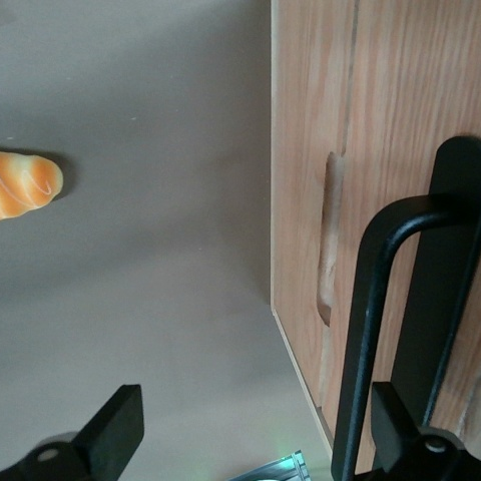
axial distance tip to the small bread roll at (5, 189) (centimetres) ... 15.3
sideways alignment to the handle at (366, 332) (centimetres; count right as positive) ... 4.3
the small bread roll at (5, 189) left-right offset (centimetres; count right as positive) ... -20.4
